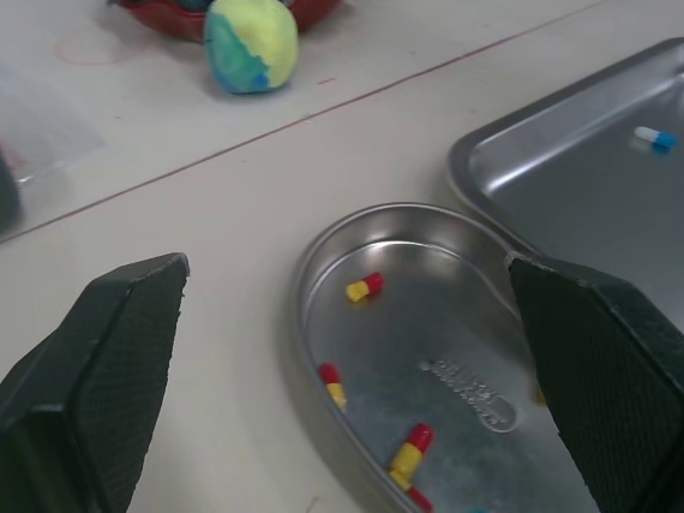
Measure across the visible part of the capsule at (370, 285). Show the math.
Actual size ~ 1.9 cm
Edge pixels: (347, 296), (383, 279)
Apparent size = sqrt((383 - 347)**2 + (296 - 279)**2) = 40 px
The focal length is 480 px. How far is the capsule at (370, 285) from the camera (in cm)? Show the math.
Distance = focal length * actual size / apparent size = 480 * 1.9 / 40 = 22.8 cm
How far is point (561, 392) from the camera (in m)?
0.080
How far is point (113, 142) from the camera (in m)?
0.305
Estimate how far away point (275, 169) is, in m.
0.282
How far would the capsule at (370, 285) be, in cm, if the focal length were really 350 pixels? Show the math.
Distance = focal length * actual size / apparent size = 350 * 1.9 / 40 = 16.6 cm
